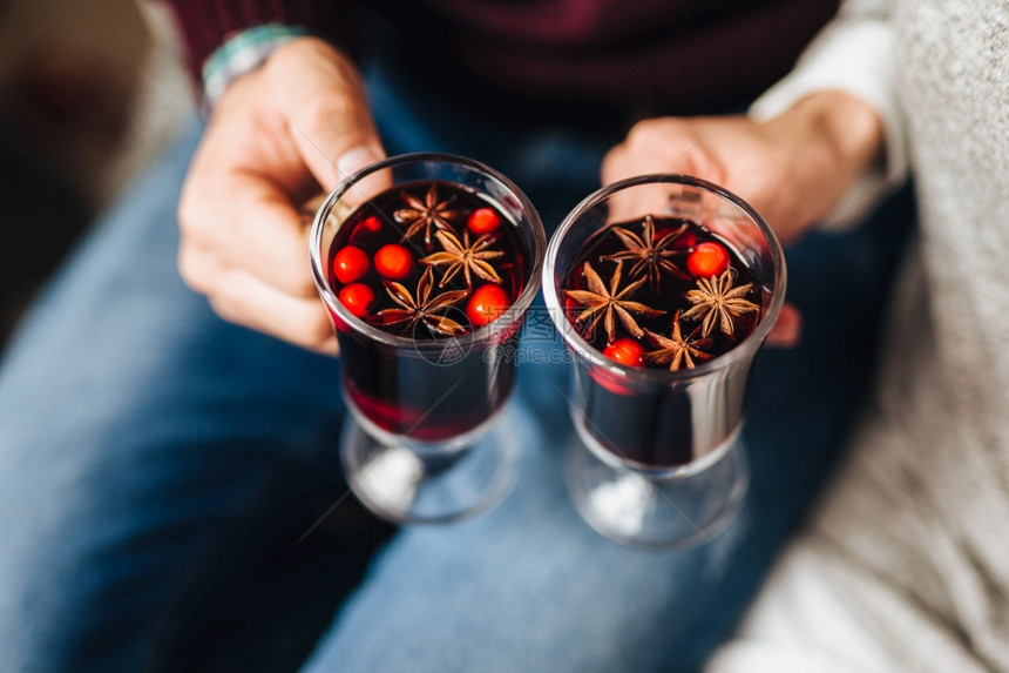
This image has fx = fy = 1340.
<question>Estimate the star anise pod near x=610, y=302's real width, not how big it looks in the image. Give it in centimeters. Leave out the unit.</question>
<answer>3.1</answer>
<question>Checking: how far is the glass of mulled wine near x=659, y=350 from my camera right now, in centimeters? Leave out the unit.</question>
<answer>41.3</answer>
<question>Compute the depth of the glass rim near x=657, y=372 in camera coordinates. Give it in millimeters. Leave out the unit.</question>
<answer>392</answer>
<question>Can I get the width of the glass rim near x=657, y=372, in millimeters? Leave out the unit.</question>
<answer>73</answer>
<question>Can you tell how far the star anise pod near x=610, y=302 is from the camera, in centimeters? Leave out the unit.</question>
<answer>41.9</answer>
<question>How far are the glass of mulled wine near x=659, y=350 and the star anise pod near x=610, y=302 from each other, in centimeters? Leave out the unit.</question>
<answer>2.2</answer>
